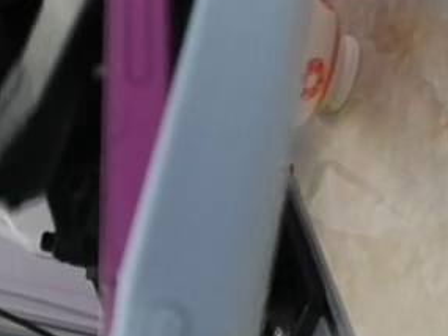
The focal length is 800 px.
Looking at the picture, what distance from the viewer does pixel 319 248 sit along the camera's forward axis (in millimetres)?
486

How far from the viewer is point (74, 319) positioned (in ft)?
2.67

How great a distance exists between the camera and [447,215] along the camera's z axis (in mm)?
338

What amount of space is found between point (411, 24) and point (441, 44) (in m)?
0.05

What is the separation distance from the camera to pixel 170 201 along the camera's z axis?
75 mm

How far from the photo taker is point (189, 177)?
3.01 inches

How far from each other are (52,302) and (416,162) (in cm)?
52.0

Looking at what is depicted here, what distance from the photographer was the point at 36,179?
0.17 m

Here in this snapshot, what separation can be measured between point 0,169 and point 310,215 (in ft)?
1.23

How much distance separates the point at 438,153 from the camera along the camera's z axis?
36.1cm

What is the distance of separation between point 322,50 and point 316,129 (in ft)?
0.30

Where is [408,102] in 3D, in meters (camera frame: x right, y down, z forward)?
(0.094, -0.033, 0.408)

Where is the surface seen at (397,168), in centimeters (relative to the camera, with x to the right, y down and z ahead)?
(8.7, 0.0, 40.2)

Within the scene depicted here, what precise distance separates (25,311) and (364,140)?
1.568 ft

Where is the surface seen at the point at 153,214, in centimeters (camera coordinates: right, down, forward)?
(-0.7, 0.4, 7.5)

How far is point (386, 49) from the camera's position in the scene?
0.46 meters

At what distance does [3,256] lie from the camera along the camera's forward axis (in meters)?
0.78
